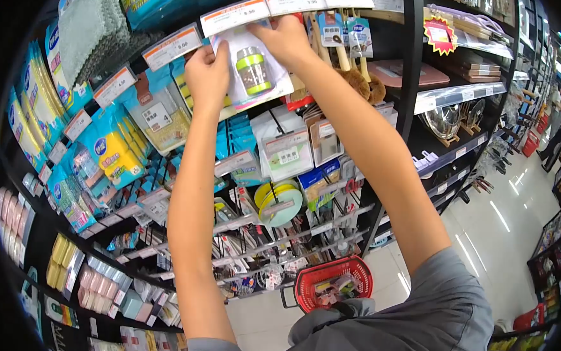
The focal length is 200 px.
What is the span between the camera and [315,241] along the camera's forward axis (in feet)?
4.485

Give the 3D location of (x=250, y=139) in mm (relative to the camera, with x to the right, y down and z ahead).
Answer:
(-79, -95, 512)

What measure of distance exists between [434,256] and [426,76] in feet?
1.960

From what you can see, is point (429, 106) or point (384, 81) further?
point (384, 81)

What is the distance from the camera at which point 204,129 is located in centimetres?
25.0

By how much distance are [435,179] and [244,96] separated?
1077 mm

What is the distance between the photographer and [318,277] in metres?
1.229

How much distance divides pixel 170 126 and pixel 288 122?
0.306 meters

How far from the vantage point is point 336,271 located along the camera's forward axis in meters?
1.159

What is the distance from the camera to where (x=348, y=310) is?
0.422 meters

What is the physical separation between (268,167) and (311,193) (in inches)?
8.80

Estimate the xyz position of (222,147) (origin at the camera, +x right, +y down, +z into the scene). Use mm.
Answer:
(-170, -83, 553)

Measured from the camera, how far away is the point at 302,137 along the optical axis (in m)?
0.426

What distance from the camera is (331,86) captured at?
0.754 feet

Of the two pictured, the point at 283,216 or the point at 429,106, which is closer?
the point at 429,106

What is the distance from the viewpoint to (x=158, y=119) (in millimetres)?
382

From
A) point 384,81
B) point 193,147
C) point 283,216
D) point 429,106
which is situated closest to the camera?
point 193,147

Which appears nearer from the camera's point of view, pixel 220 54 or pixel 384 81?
pixel 220 54

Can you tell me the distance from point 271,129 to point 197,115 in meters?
0.270

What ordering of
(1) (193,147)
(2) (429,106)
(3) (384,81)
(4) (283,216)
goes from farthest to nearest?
1. (4) (283,216)
2. (3) (384,81)
3. (2) (429,106)
4. (1) (193,147)

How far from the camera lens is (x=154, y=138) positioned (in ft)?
1.363

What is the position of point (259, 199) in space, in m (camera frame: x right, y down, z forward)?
(-0.079, 0.088, 0.711)

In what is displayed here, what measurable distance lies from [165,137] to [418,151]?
919 mm
